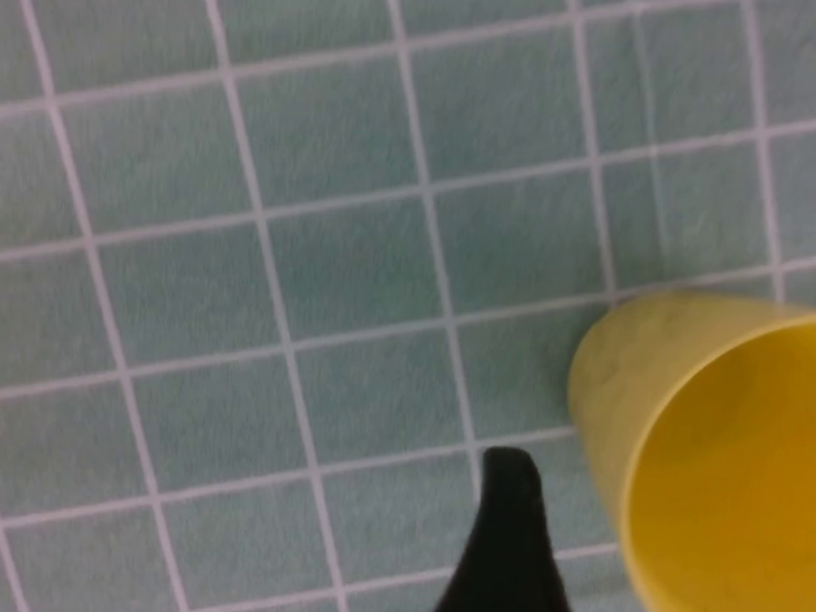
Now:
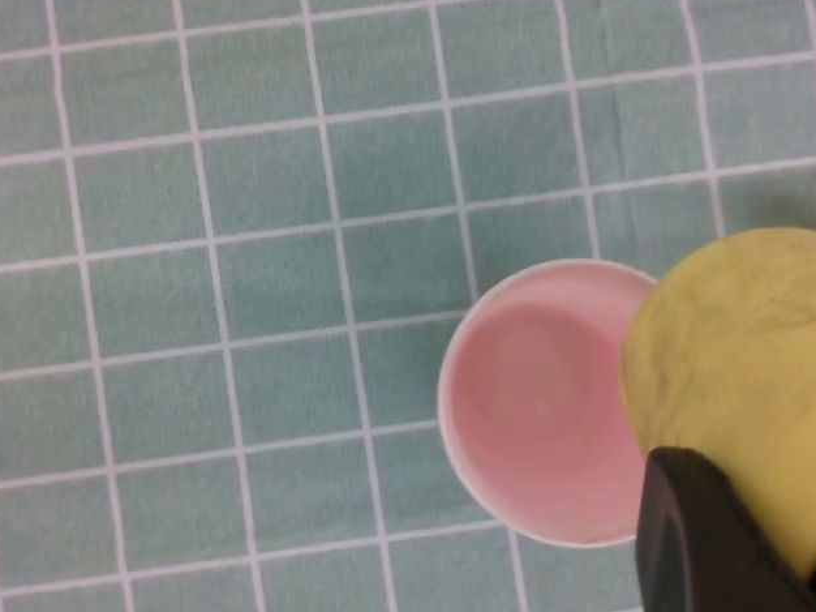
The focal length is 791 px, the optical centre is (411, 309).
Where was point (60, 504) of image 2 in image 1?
out of view
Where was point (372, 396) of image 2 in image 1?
out of view
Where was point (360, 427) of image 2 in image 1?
out of view
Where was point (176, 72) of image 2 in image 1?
[159, 582]
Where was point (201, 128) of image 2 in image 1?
out of view
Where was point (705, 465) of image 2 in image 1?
on the gripper
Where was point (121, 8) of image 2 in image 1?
[82, 506]
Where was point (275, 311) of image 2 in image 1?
out of view
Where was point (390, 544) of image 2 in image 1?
out of view
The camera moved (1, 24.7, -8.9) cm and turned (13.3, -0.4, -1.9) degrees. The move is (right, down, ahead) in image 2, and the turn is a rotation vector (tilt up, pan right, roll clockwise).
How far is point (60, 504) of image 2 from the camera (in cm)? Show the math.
Same point in image 1: out of view, so can't triangulate
Depth by eye ≈ 31.2 cm
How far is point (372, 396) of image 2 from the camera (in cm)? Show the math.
Same point in image 1: out of view, so can't triangulate
Depth by eye ≈ 31.7 cm
